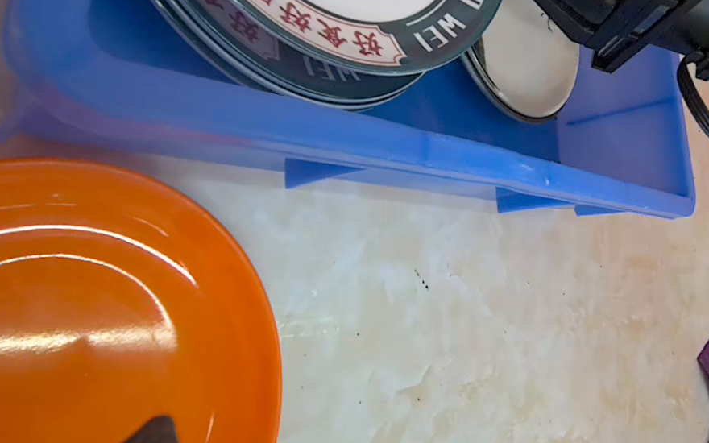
Would you say the spot at <91, 123> is behind the cream plate at <530, 59>, depth-wise, from the camera's view? Return a boolean. false
How much distance separates the camera from the spot at <348, 186>? In centimeters, please. About 27.4 centimeters from the camera.
how about the spot at <3, 122>, is it farther than 12 centimeters from the camera
Return a boolean. true
